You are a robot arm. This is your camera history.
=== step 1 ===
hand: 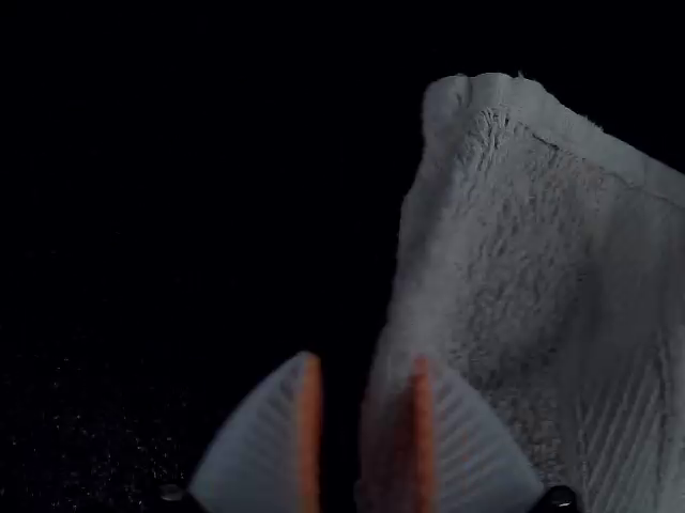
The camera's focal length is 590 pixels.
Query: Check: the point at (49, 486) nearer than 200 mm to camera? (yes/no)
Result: Yes.
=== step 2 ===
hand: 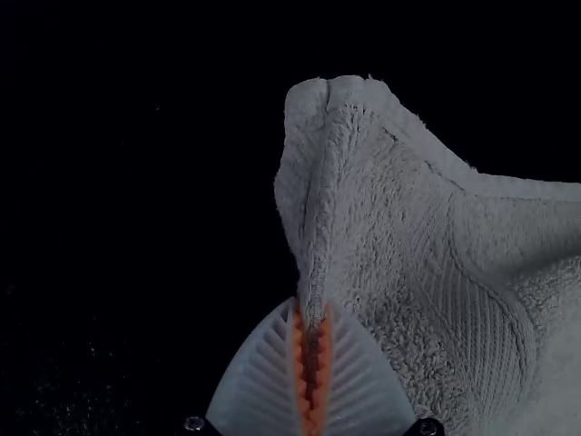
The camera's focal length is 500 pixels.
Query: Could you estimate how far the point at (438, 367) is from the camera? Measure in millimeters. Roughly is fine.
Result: Roughly 150 mm from the viewpoint.
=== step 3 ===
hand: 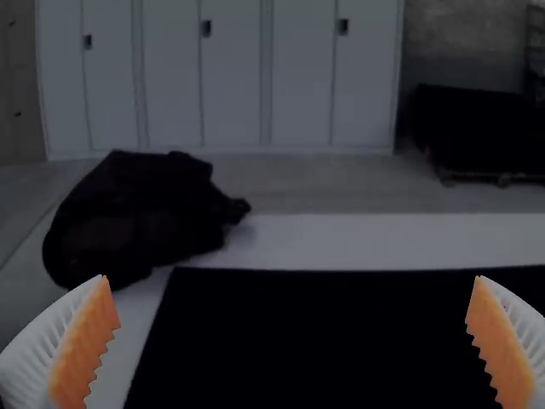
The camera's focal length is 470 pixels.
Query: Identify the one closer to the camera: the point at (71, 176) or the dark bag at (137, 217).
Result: The dark bag at (137, 217) is in front.
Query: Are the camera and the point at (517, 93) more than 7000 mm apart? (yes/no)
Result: No.
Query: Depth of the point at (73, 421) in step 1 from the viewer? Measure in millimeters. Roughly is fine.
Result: Approximately 109 mm.
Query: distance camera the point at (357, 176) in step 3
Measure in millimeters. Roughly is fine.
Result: Maybe 3237 mm.
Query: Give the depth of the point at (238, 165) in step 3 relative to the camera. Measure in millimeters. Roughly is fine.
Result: Close to 3372 mm.
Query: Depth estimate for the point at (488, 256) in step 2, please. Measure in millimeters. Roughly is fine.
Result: Roughly 159 mm.
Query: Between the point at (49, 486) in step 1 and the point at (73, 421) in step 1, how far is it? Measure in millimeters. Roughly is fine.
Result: The distance is about 18 mm.
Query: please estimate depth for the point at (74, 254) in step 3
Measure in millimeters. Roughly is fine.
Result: That's 761 mm.
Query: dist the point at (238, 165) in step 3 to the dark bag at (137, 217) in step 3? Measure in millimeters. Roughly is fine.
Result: That's roughly 2570 mm.
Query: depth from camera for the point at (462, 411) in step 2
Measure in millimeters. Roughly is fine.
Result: Roughly 148 mm.
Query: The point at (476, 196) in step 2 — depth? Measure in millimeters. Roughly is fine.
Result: Around 162 mm.
